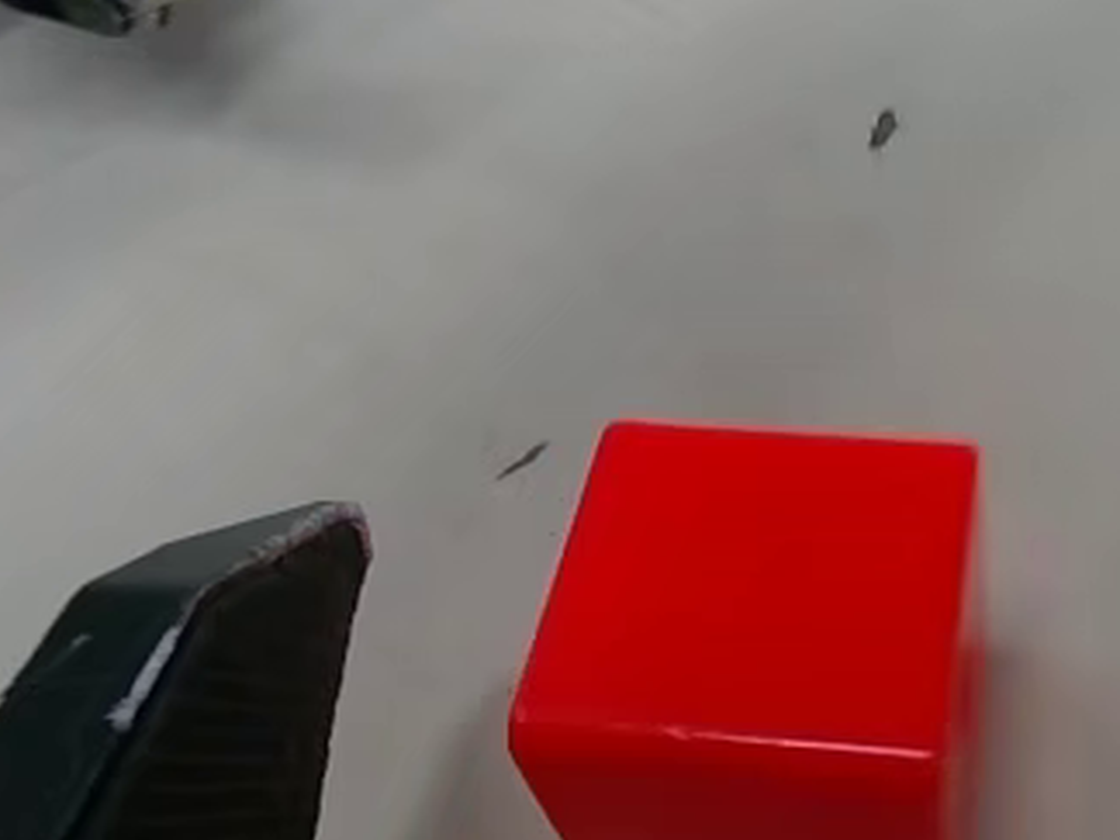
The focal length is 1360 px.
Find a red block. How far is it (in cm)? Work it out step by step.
Pixel: (758, 668)
Endpoints: (522, 670), (968, 698)
Size in pixels = sqrt((968 - 522)**2 + (698 - 670)**2) = 447 px
True size ~ 3.0 cm
Depth = focal length * true size / size in pixels = 1360 * 3.0 / 447 = 9.1 cm
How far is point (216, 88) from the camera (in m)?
0.204
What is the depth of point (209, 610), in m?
0.074
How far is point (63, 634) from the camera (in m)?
0.072
